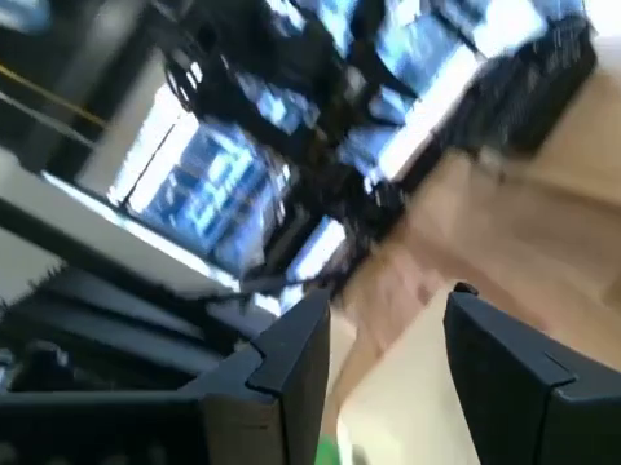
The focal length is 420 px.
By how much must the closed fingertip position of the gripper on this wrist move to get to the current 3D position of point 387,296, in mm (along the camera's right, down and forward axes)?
(100, 81, 539)

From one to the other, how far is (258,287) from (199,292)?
0.361ft

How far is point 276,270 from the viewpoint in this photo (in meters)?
1.150

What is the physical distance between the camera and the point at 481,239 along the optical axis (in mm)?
518

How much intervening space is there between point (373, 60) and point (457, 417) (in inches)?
14.98

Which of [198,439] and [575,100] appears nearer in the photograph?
[198,439]

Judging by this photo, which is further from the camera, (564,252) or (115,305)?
(115,305)

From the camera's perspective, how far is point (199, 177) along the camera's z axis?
344.7cm

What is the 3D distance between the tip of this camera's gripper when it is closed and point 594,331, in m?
0.304

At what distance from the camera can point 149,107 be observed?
327.0cm

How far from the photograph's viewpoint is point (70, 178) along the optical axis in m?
3.399

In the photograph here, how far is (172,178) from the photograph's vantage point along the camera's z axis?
346.2 cm

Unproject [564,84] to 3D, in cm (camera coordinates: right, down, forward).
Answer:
(28.7, -16.8, 44.8)

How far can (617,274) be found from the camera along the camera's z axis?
0.328 meters

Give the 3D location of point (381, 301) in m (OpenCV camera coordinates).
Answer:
(0.112, 0.109, 0.656)

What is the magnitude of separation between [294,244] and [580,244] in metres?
0.812

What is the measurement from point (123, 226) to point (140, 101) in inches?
38.41

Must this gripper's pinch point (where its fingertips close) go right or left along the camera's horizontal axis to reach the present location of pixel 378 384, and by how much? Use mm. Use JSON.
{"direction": "right", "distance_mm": 46}

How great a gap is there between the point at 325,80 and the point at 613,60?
1.016 feet

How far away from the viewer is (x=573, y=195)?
0.422m

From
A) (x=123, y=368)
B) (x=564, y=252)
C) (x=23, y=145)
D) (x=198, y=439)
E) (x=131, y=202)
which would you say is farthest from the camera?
(x=131, y=202)

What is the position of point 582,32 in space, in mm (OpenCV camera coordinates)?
(315, -231, 455)

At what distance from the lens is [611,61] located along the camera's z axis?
41.8cm

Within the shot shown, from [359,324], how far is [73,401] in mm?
661

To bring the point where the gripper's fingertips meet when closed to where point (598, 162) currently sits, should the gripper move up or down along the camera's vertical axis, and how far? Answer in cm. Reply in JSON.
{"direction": "up", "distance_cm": 8.3}

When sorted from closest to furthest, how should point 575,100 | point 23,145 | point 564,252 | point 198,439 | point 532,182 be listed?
point 198,439 → point 564,252 → point 575,100 → point 532,182 → point 23,145
